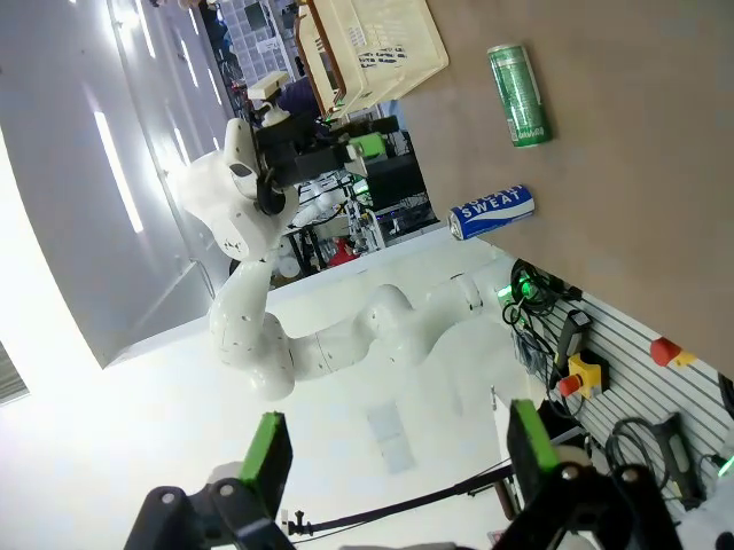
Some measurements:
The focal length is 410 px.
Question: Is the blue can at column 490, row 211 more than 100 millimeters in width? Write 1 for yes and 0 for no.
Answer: 0

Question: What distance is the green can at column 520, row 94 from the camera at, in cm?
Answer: approximately 45.4 centimeters

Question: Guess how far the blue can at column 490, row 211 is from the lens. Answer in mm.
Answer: approximately 599 millimeters

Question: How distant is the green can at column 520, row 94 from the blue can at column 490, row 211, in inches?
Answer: approximately 7.6 inches

